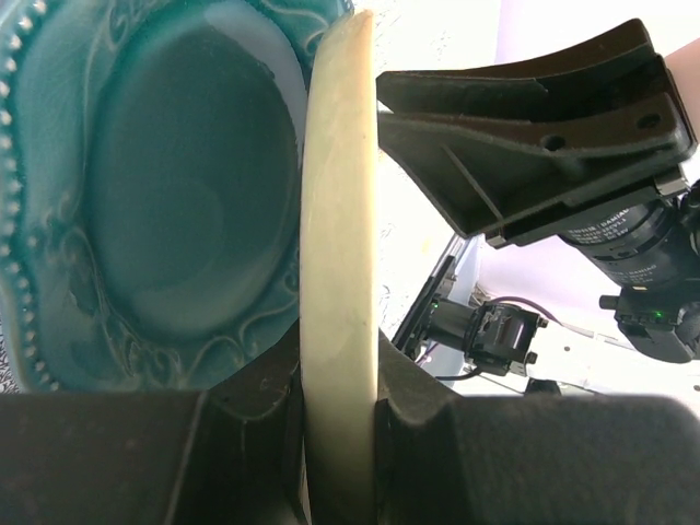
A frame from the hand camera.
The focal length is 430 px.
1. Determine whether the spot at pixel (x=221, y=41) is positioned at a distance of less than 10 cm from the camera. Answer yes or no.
No
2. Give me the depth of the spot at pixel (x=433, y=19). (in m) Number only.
0.358
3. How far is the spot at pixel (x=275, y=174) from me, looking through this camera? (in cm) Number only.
20.5
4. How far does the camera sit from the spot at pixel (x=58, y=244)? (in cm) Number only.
10.3
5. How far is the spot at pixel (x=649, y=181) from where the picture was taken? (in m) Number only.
0.174
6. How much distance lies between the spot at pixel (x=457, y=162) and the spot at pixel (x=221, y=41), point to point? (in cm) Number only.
11.2
